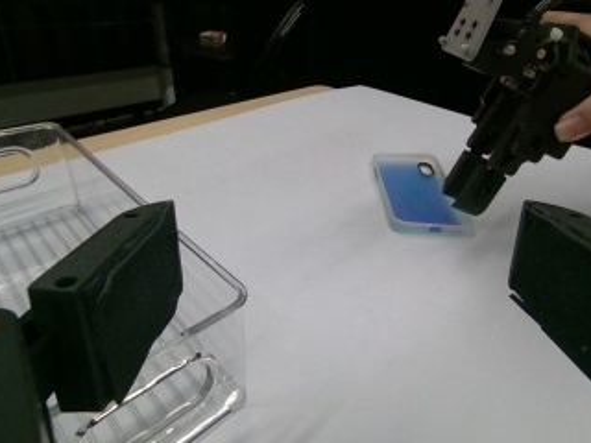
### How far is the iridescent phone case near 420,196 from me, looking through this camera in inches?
15.4 inches

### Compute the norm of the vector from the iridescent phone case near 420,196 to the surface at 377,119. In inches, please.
9.3 inches

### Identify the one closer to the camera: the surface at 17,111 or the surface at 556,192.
The surface at 556,192

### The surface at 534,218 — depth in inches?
3.4 inches

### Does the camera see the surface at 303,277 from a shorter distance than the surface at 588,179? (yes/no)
Yes

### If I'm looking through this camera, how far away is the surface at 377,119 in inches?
23.2 inches

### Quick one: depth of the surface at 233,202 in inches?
14.7 inches

